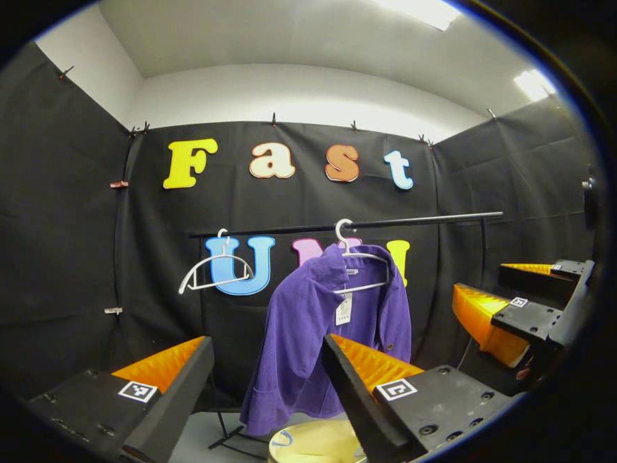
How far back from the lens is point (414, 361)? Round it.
116 centimetres.

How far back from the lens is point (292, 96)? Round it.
149 centimetres.

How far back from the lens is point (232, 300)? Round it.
96 centimetres.

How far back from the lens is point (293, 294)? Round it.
47 centimetres.

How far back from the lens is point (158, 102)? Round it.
126 centimetres.

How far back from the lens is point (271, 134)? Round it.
114 centimetres.

